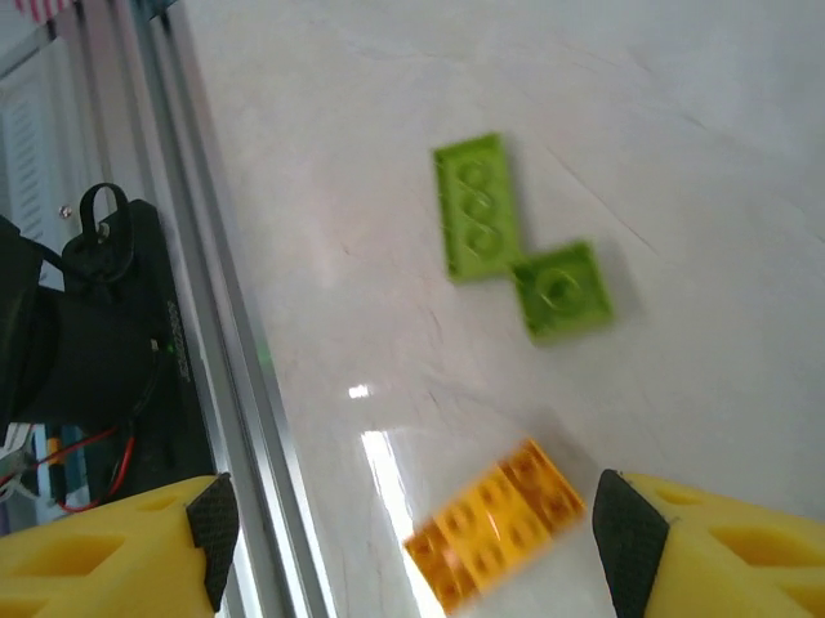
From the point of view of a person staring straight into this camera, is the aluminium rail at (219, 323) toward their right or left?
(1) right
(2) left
1
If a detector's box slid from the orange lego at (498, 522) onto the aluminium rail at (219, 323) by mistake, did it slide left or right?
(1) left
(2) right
1
